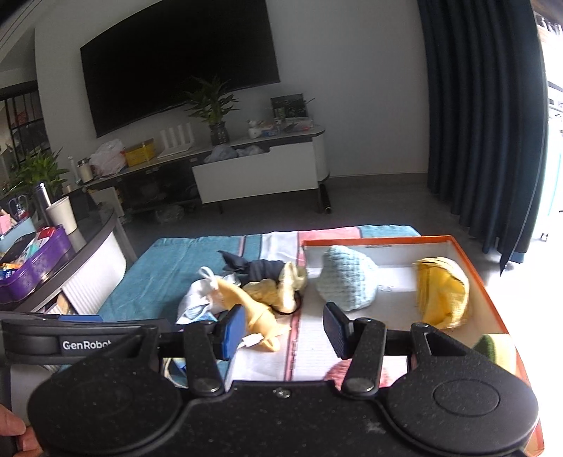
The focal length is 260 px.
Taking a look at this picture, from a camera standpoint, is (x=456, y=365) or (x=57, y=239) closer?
(x=456, y=365)

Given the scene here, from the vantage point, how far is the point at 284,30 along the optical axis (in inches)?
43.89

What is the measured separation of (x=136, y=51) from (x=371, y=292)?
1869 mm

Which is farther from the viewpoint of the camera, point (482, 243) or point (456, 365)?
point (482, 243)

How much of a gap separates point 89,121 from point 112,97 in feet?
1.094

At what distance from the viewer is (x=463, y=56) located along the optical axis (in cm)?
70.1

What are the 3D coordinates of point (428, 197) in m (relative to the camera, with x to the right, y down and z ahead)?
(0.847, -0.286, 1.349)

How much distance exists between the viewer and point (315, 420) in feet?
0.150

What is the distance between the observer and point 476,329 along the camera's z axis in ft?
0.765

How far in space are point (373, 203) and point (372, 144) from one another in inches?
15.37

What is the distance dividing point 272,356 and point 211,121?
1334 mm

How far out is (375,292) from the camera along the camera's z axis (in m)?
0.303

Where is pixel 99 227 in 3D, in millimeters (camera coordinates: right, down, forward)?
(-515, -54, 602)

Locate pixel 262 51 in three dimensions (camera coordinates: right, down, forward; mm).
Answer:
(-117, -1085, 1163)

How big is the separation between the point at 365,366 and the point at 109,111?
6.699 feet

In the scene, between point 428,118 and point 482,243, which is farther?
point 428,118

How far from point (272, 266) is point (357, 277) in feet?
0.423

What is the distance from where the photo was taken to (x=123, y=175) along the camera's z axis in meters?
1.333

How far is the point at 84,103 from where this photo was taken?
4.389 feet

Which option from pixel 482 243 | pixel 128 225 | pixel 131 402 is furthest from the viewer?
pixel 128 225

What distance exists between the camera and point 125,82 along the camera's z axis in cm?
124.1

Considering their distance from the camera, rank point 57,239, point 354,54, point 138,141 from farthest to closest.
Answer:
1. point 138,141
2. point 354,54
3. point 57,239

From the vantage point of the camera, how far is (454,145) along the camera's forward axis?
41.99 inches
